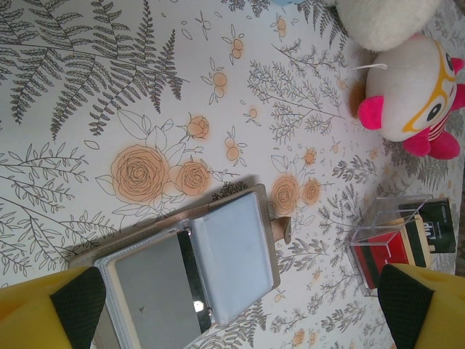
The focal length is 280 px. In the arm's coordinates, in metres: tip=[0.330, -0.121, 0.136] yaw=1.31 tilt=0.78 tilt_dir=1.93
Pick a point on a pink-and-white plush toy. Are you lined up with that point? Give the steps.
Pink-and-white plush toy: pixel (412, 96)
Where the gripper would land if lowered vertically: (125, 223)
Gap right in the image ≈ 0.281 m
Gap up in the image ≈ 0.109 m
Image right, in the arm's axes = (cos(yaw), sin(yaw)) = (cos(1.31), sin(1.31)) = (0.258, 0.966)
Image up, in the arm's axes = (-sin(yaw), cos(yaw)) = (-0.966, 0.258)
Move = gap right × image right + gap up × image up = 0.281 × (0.258, 0.966) + 0.109 × (-0.966, 0.258) = (-0.033, 0.300) m
Target = tip + move = (0.330, -0.121) + (-0.033, 0.300) = (0.297, 0.179) m
Length of the move = √((-0.033)² + 0.300²) = 0.302 m
Lined up (within 0.02 m)? 0.302 ≥ 0.02, so no
